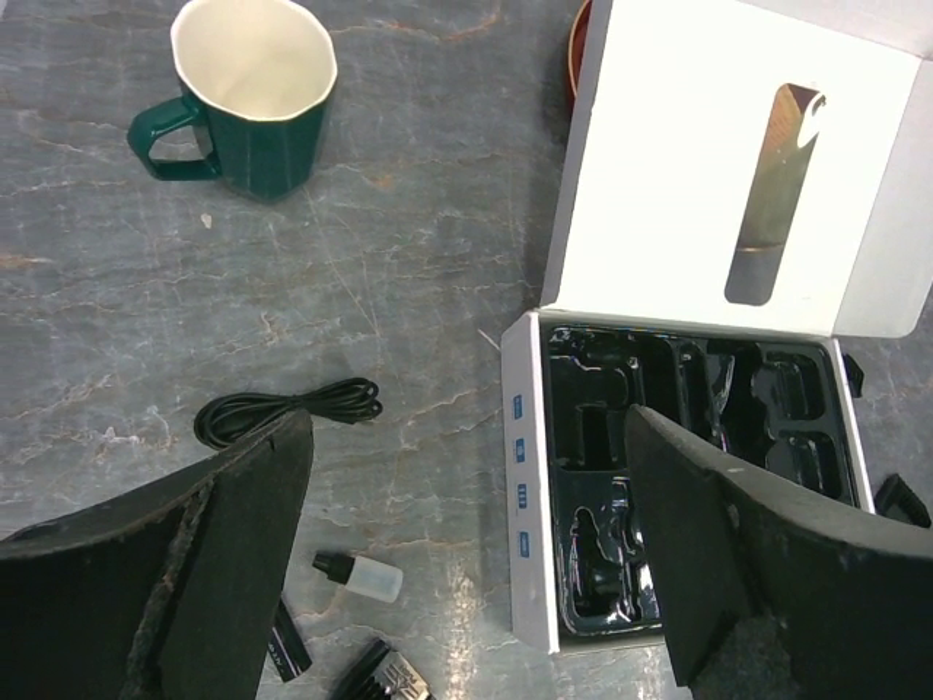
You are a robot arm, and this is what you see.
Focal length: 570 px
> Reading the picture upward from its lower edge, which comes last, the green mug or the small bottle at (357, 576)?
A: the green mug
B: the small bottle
A
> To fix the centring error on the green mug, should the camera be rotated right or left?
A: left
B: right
A
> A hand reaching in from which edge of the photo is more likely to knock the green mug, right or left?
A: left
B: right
A
